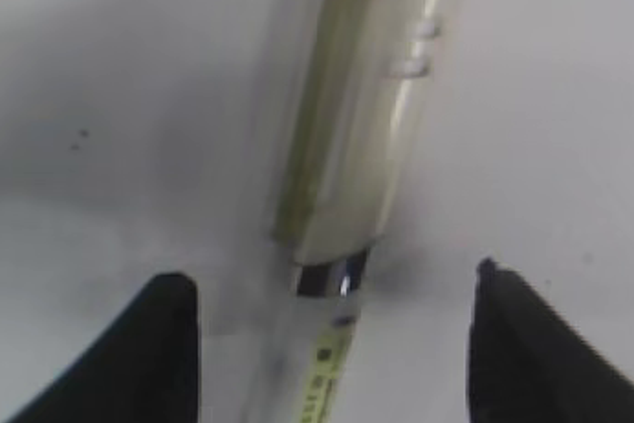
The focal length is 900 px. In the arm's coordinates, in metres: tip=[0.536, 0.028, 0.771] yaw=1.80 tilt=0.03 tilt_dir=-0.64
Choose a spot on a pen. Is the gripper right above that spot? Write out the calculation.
Pen: at (347, 222)
Going straight down, the gripper lands at: (334, 334)
Offset right in the image ≈ 0.002 m
Offset up in the image ≈ 0.016 m
Image right, in the arm's axes = (cos(yaw), sin(yaw)) = (cos(1.80), sin(1.80)) = (-0.227, 0.974)
Image up, in the arm's axes = (-sin(yaw), cos(yaw)) = (-0.974, -0.227)
Move = offset right × image right + offset up × image up = 0.002 × (-0.227, 0.974) + 0.016 × (-0.974, -0.227) = (-0.016, -0.002) m
Goal = tip + move = (0.536, 0.028) + (-0.016, -0.002) = (0.520, 0.026) m
Length of the move = √((-0.016)² + (-0.002)²) = 0.016 m
Lined up (within 0.02 m)? 0.016 < 0.02, so yes
